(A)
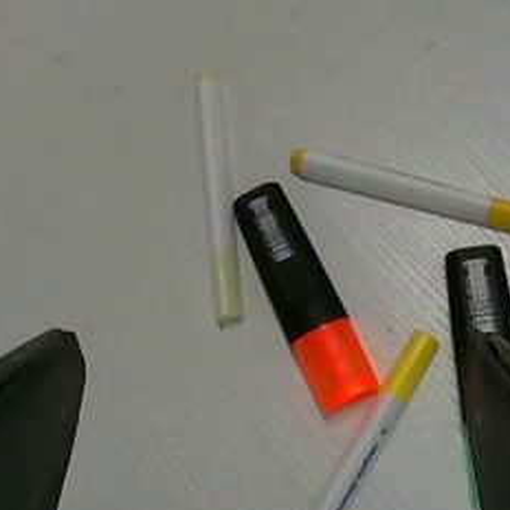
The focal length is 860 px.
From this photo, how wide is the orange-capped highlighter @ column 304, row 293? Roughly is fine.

3 centimetres

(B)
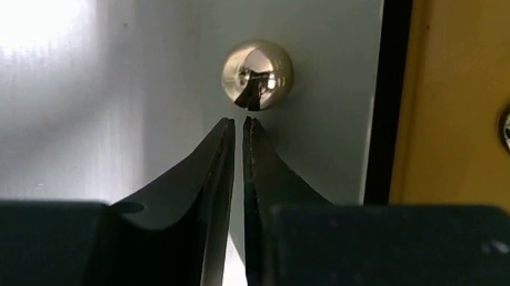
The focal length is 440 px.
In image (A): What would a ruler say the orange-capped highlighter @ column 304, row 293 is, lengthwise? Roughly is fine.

11 centimetres

